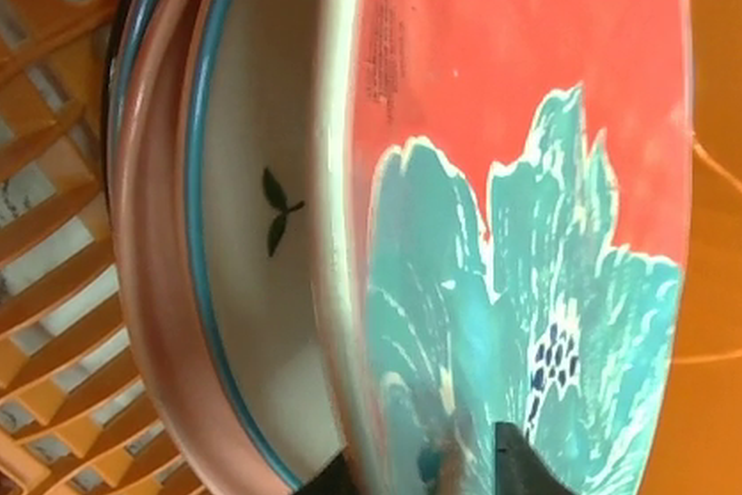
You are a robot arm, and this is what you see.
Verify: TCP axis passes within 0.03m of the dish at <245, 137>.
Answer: no
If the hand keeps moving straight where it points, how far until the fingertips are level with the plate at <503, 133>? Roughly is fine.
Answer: 0.05m
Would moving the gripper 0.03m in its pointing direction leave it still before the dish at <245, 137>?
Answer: yes
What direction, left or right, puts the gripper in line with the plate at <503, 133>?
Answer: right
